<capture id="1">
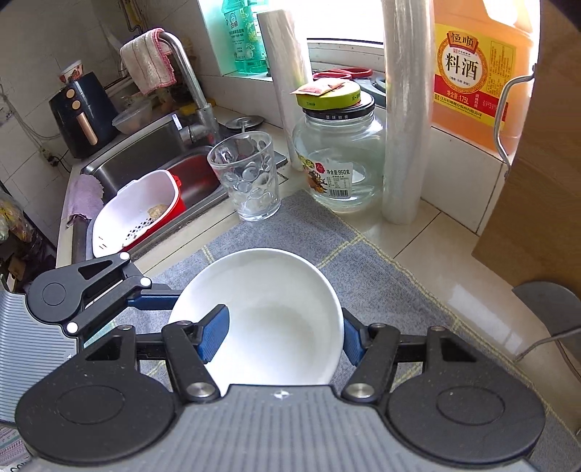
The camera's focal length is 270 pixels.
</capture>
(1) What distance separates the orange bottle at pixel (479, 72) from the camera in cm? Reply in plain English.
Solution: About 16.6 centimetres from the camera.
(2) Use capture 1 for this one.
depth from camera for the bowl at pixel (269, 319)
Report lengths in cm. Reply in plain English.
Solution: Depth: 15.2 centimetres.
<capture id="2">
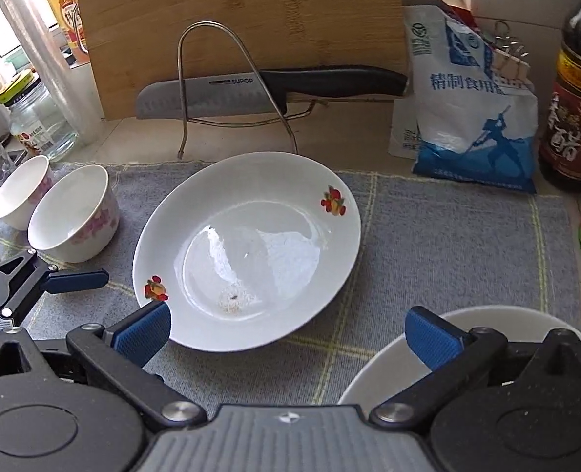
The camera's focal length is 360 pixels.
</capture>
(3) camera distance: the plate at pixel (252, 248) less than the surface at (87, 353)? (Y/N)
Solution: N
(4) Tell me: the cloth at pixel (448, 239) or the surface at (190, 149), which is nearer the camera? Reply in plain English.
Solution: It's the cloth at pixel (448, 239).
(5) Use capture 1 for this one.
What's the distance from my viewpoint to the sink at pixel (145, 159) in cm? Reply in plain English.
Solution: 82.4 centimetres from the camera.
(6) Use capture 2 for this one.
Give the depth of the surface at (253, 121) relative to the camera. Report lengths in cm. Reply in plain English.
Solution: 41.3 centimetres.
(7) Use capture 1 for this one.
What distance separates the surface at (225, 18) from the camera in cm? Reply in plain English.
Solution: The depth is 48.7 centimetres.
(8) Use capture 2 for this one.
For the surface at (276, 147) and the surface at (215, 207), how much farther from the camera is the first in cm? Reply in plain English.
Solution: Estimated 5.2 centimetres.
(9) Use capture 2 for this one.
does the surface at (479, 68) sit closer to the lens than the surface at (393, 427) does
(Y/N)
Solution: N
